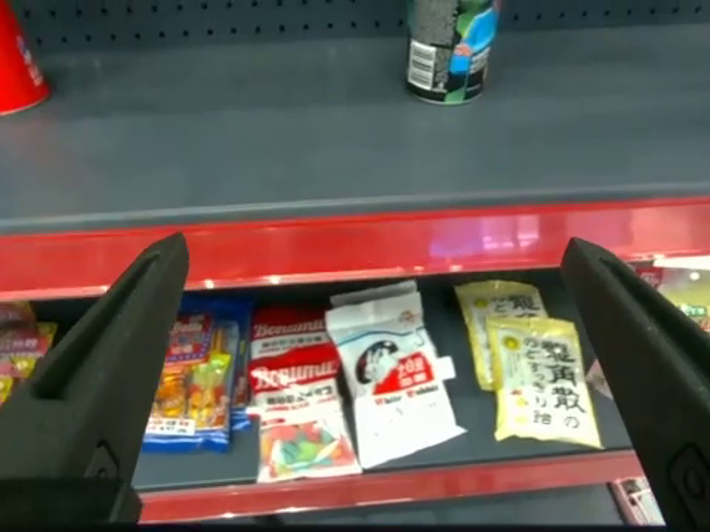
Camera-to-spot at pixel (136, 52) range?
A: 250mm
B: 494mm
Answer: B
Camera-to-spot at pixel (457, 132) range?
A: 173mm
B: 82mm
C: 366mm
D: 773mm
Answer: C
Camera-to-spot at pixel (204, 195) range?
A: 310mm
B: 614mm
C: 1218mm
Answer: A
Camera-to-spot at pixel (14, 52) range?
A: 603mm
B: 381mm
C: 241mm
D: 953mm
Answer: B
Camera-to-spot at pixel (391, 420) range?
A: 303mm
B: 148mm
C: 1266mm
D: 619mm
Answer: D
Camera-to-spot at pixel (576, 191) range?
A: 309mm
B: 201mm
Answer: A
